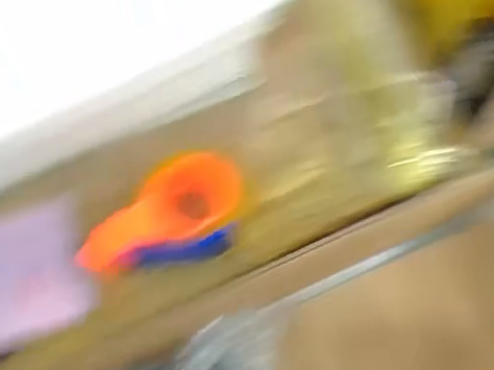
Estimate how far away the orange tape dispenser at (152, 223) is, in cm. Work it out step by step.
Edge pixels: (78, 265), (237, 168)
Physical size ≈ 20.0 cm
Apparent size = √((237 - 78)² + (265 - 168)²) = 186 px
Focal length ≈ 620 px
Distance from the camera = focal length · physical size / apparent size = 620 · 20.0 / 186 = 66.7 cm
